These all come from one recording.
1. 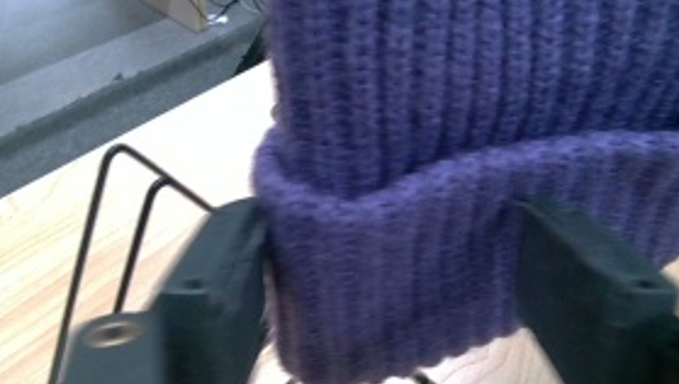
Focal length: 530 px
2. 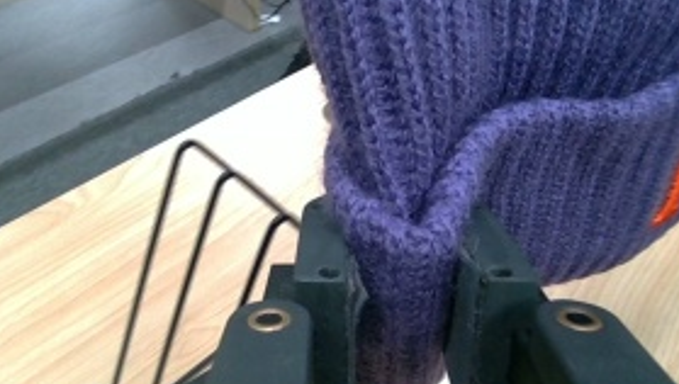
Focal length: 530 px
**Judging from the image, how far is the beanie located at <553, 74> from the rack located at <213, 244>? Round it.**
Approximately 34 cm.

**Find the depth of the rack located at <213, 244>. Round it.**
Approximately 40 cm.

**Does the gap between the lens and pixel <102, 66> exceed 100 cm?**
Yes.

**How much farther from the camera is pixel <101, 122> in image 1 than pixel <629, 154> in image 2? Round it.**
125 cm.

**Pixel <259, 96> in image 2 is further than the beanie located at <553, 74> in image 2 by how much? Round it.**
Approximately 44 cm.

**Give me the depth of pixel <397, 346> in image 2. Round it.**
Approximately 9 cm.

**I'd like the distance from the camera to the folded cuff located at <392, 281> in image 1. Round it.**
Approximately 11 cm.

